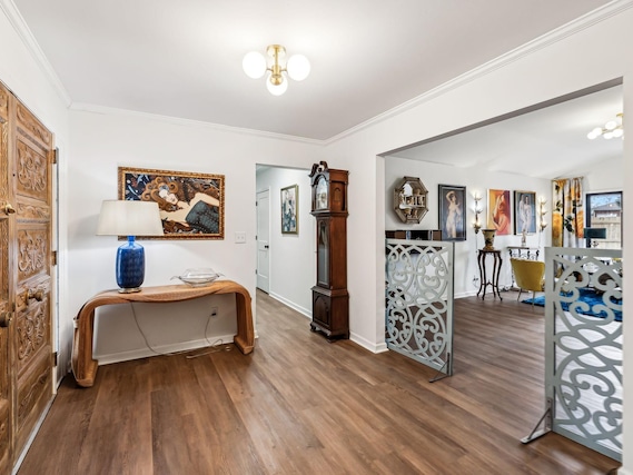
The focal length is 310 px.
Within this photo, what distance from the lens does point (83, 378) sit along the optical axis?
2427 millimetres

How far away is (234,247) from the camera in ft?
11.3

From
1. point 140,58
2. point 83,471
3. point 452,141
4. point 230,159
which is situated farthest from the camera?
point 452,141

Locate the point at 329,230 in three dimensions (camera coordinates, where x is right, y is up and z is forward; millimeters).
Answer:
(148, 77, 3614)

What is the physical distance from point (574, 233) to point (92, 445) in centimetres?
886

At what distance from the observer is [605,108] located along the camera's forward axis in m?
3.88

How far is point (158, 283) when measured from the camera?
10.1 feet

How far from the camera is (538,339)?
3654 mm

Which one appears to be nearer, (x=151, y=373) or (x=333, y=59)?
(x=333, y=59)

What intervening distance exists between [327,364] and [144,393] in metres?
1.55

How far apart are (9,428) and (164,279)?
5.47ft

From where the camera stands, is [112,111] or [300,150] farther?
[300,150]

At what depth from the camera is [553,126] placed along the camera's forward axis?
4.46 m

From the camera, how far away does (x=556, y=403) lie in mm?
2133

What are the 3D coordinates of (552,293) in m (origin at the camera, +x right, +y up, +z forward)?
(1.51, -0.36, 2.08)

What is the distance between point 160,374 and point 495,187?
6404mm

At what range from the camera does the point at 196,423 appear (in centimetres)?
203

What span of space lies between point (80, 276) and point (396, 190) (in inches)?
164

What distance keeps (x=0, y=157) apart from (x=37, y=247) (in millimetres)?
738

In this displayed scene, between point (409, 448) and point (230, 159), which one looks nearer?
point (409, 448)

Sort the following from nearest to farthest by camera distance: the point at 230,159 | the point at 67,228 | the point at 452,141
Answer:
the point at 67,228 < the point at 230,159 < the point at 452,141

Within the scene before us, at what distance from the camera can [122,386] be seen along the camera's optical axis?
2475 mm

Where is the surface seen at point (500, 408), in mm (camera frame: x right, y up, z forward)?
(1284, -1202, 2256)
